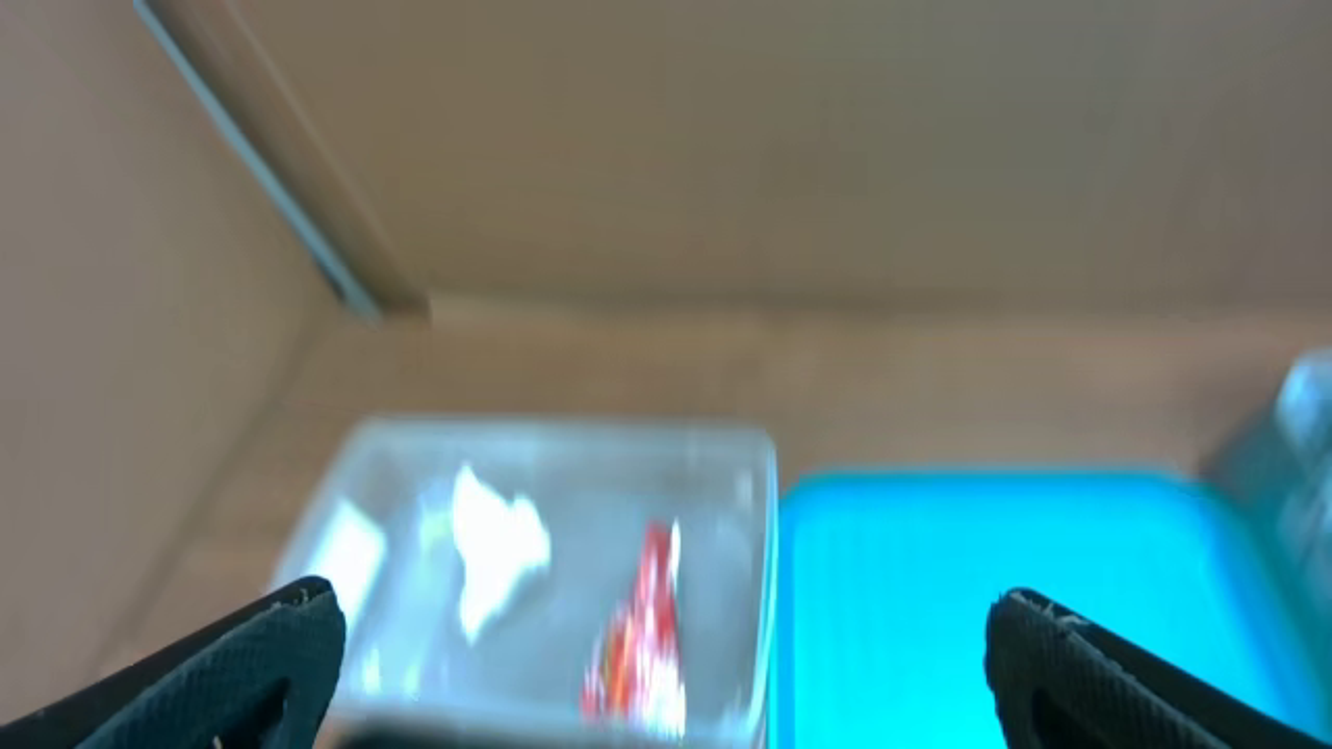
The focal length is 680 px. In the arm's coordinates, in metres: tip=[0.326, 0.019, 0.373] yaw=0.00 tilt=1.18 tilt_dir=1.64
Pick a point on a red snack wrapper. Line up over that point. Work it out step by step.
Red snack wrapper: pixel (631, 683)
Spot straight below the gripper: below the image
Gap right in the image ≈ -0.075 m
Gap up in the image ≈ 0.097 m
Image right, in the arm's axes = (cos(yaw), sin(yaw)) = (cos(0.00), sin(0.00)) = (1.000, 0.000)
Image up, in the arm's axes = (-sin(yaw), cos(yaw)) = (0.000, 1.000)
Move = gap right × image right + gap up × image up = -0.075 × (1.000, 0.000) + 0.097 × (0.000, 1.000) = (-0.075, 0.097) m
New position = tip + move = (0.326, 0.019) + (-0.075, 0.097) = (0.251, 0.116) m
Length of the move = √((-0.075)² + 0.097²) = 0.123 m
Lined up before the move (within 0.02 m)? 0.123 ≥ 0.02, so no
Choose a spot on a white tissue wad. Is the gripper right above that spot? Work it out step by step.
White tissue wad: pixel (502, 537)
Spot straight below the gripper: below the image
Gap right in the image ≈ -0.171 m
Gap up in the image ≈ 0.194 m
Image right, in the arm's axes = (cos(yaw), sin(yaw)) = (cos(0.00), sin(0.00)) = (1.000, 0.000)
Image up, in the arm's axes = (-sin(yaw), cos(yaw)) = (0.000, 1.000)
Move = gap right × image right + gap up × image up = -0.171 × (1.000, 0.000) + 0.194 × (0.000, 1.000) = (-0.171, 0.194) m
New position = tip + move = (0.326, 0.019) + (-0.171, 0.194) = (0.155, 0.213) m
Length of the move = √((-0.171)² + 0.194²) = 0.259 m
Lined up (within 0.02 m)? 0.259 ≥ 0.02, so no
